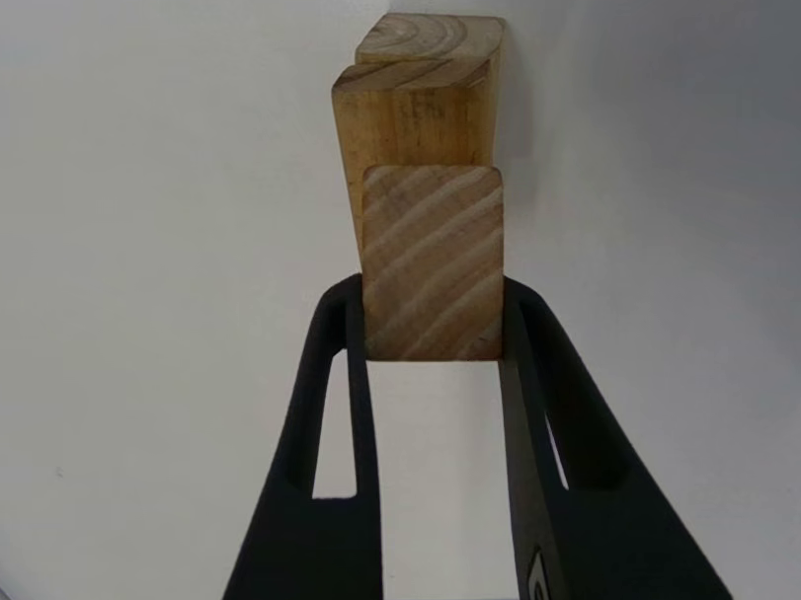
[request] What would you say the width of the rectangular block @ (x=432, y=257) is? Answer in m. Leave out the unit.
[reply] 0.023
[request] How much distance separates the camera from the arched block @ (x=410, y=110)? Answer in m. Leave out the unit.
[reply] 0.118
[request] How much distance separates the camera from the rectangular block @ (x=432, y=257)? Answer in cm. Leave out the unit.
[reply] 10.3
